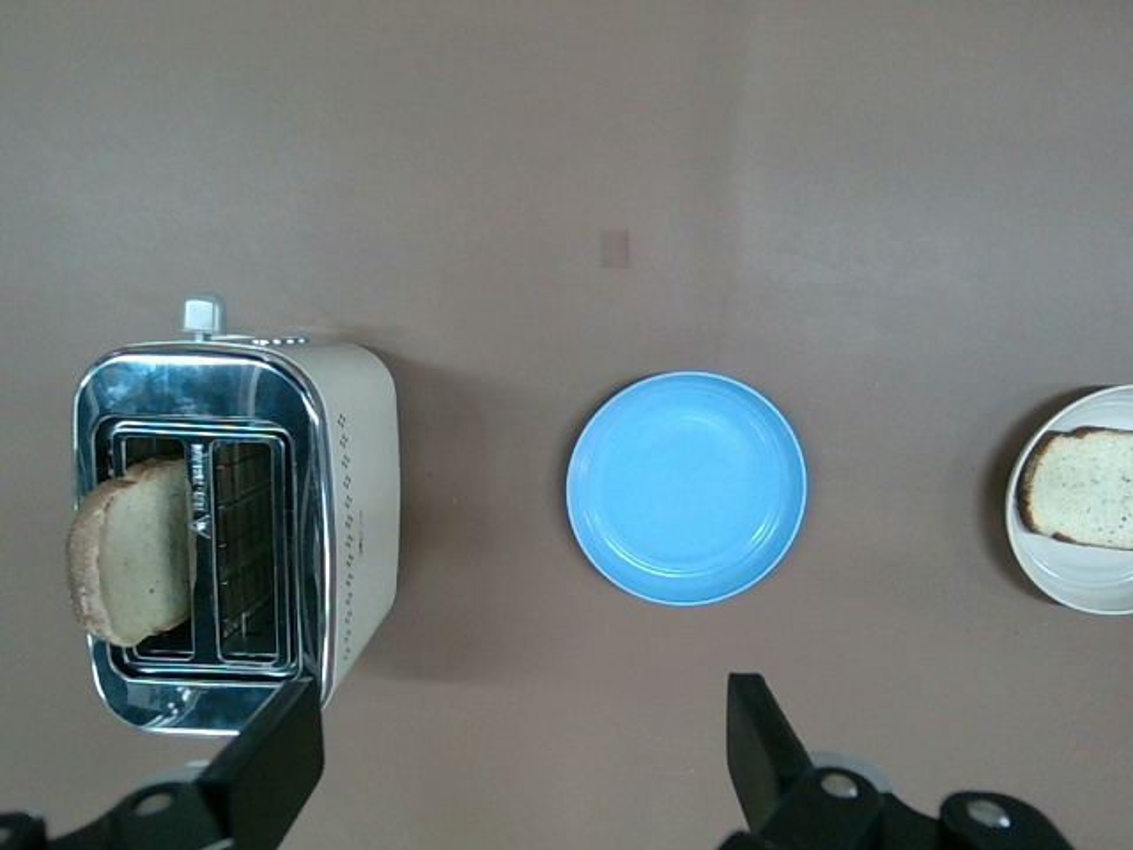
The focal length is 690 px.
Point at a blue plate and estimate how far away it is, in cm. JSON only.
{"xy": [685, 477], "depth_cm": 58.5}
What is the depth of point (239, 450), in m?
0.42
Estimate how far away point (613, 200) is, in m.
0.56
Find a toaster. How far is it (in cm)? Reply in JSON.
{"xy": [280, 424], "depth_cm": 39.8}
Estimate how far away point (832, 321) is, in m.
0.57
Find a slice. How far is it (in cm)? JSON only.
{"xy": [131, 553], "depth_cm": 38.9}
